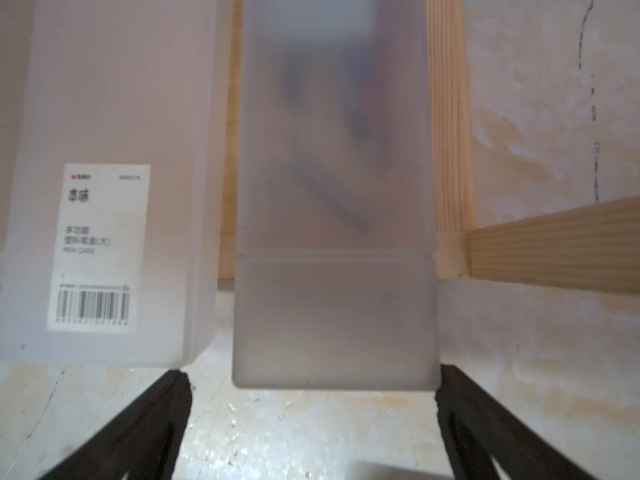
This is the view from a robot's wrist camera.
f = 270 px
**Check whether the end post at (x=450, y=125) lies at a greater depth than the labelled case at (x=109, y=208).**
yes

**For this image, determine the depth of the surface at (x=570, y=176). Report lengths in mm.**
156 mm

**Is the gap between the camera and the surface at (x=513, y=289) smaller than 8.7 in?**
yes

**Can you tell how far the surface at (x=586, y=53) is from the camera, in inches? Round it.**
6 in

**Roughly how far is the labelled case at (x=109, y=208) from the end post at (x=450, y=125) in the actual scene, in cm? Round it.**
16 cm

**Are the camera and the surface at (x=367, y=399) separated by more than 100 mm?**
yes

